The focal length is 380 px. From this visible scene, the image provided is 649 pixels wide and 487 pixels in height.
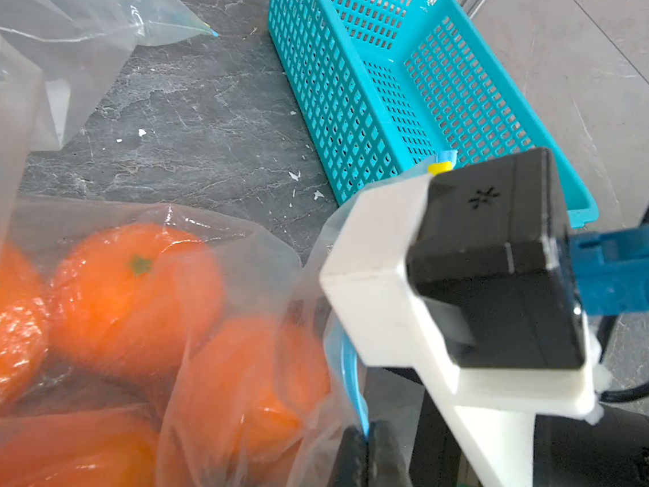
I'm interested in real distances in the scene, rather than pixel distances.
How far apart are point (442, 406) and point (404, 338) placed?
0.065 feet

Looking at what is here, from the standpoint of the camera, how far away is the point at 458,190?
74 mm

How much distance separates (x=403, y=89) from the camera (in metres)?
0.501

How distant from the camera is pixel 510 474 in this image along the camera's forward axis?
3.77 inches

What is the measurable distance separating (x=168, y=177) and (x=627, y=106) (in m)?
0.683

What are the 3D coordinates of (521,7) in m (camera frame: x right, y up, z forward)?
(0.374, 0.417, 0.675)

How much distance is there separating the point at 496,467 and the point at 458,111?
434 millimetres

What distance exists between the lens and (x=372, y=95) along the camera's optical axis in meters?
0.241

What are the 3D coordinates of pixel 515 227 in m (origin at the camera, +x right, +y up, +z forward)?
(0.032, 0.003, 0.061)

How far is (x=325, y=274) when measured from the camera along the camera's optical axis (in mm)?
76

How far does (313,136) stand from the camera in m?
0.346

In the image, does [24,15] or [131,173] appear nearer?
[131,173]

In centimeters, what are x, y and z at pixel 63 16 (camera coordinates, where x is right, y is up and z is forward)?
(-18.7, 15.6, 30.0)

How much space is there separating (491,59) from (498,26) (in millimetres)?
387

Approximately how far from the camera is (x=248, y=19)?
16.31 inches

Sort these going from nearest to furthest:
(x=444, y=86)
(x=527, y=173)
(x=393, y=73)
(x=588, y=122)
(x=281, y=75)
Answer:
(x=527, y=173) → (x=281, y=75) → (x=444, y=86) → (x=393, y=73) → (x=588, y=122)

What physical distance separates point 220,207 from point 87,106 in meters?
0.103

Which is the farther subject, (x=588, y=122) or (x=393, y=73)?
(x=588, y=122)

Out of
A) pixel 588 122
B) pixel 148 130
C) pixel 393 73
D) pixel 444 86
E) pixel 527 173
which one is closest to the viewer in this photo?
pixel 527 173

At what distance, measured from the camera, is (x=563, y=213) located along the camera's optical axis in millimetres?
70

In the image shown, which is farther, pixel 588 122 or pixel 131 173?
pixel 588 122

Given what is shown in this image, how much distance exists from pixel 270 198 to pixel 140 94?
0.116 metres

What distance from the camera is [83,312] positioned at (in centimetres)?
18.1
